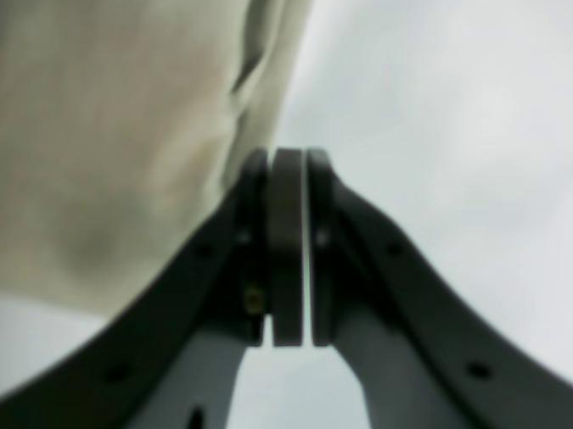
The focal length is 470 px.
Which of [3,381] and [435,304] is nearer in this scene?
[435,304]

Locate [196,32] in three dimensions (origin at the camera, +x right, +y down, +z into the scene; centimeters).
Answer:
(-4.1, -8.3, 21.2)

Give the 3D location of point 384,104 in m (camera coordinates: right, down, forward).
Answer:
(0.046, -0.052, 0.218)

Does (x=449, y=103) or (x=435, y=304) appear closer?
(x=435, y=304)

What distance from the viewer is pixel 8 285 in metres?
0.197

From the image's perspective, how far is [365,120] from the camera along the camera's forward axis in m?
0.216

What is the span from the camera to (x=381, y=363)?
0.252 feet

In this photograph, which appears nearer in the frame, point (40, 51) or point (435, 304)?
point (435, 304)

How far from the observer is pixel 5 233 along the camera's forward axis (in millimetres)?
199

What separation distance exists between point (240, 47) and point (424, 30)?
9.1cm

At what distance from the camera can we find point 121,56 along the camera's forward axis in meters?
0.210

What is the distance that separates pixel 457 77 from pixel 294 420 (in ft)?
0.570

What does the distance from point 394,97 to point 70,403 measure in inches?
7.76

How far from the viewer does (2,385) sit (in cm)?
19.2

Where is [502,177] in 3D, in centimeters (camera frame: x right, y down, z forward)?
(10.2, -1.8, 21.6)

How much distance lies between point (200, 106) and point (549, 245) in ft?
0.567

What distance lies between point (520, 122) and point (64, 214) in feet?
0.701

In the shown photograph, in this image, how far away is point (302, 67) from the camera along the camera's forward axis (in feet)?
0.709

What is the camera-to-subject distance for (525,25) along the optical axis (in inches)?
9.00

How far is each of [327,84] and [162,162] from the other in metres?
0.083

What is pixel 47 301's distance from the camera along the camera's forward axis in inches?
7.76
